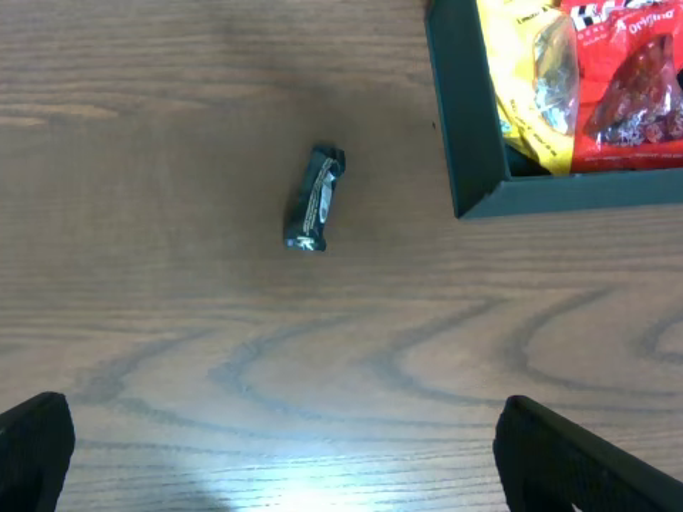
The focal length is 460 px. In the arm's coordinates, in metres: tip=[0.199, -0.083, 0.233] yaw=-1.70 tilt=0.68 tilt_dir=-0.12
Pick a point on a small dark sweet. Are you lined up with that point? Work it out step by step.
Small dark sweet: pixel (306, 225)
Spot straight below the gripper: (279, 379)
Offset right in the image: about 0.018 m
Offset up in the image: about 0.109 m
Image right, in the arm's axes = (cos(yaw), sin(yaw)) = (cos(-1.70), sin(-1.70)) = (-0.129, -0.992)
Image up, in the arm's axes = (-sin(yaw), cos(yaw)) = (0.992, -0.129)
Move = offset right * image right + offset up * image up = 0.018 * (-0.129, -0.992) + 0.109 * (0.992, -0.129) = (0.106, -0.032) m
Goal = tip + move = (0.199, -0.083) + (0.106, -0.032) = (0.305, -0.115) m
Distance to move = sqrt(0.106^2 + (-0.032)^2) = 0.111 m
Lined up (within 0.02 m)? 0.111 >= 0.02, so no
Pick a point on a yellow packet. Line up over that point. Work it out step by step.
Yellow packet: pixel (527, 29)
Spot straight below the gripper: (279, 379)
Offset right in the image: about 0.167 m
Offset up in the image: about 0.235 m
Image right, in the arm's axes = (cos(yaw), sin(yaw)) = (cos(-1.70), sin(-1.70)) = (-0.129, -0.992)
Image up, in the arm's axes = (-sin(yaw), cos(yaw)) = (0.992, -0.129)
Move = offset right * image right + offset up * image up = 0.167 * (-0.129, -0.992) + 0.235 * (0.992, -0.129) = (0.212, -0.196) m
Goal = tip + move = (0.199, -0.083) + (0.212, -0.196) = (0.411, -0.279) m
Distance to move = sqrt(0.212^2 + (-0.196)^2) = 0.289 m
Lined up before moving (within 0.02 m)? 0.289 >= 0.02, so no
